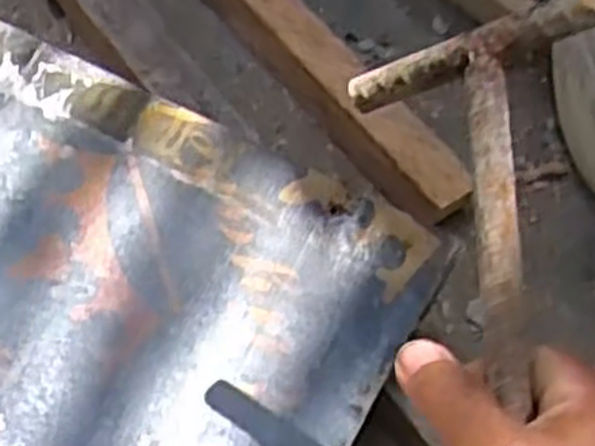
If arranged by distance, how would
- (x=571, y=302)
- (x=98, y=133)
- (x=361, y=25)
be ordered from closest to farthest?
(x=98, y=133), (x=571, y=302), (x=361, y=25)

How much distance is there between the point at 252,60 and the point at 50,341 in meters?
0.335

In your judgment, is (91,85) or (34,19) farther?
(34,19)

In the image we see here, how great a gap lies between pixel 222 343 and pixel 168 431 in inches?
2.42

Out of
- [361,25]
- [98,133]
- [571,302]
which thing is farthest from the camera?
[361,25]

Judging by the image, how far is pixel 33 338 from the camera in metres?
0.555

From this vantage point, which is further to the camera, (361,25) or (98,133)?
(361,25)

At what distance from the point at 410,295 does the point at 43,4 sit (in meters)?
0.428

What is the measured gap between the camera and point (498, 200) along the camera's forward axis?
374mm

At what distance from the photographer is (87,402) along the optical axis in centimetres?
53.7

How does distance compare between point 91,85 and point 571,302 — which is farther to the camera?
point 571,302

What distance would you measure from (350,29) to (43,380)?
426 mm

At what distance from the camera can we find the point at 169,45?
0.742 meters

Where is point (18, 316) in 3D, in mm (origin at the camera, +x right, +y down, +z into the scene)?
(-168, 56, 561)

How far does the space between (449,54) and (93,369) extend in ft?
0.905

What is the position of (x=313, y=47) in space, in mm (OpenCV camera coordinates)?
(11, -135, 758)

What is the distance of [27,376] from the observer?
0.543 m

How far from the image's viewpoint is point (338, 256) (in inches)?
23.25

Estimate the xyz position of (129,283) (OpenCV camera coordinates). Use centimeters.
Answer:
(-10.2, 3.7, 57.5)

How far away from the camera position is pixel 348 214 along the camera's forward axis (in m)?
0.602

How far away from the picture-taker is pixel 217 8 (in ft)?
2.639

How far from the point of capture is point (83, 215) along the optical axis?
1.955 ft

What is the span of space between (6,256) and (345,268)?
20.9cm
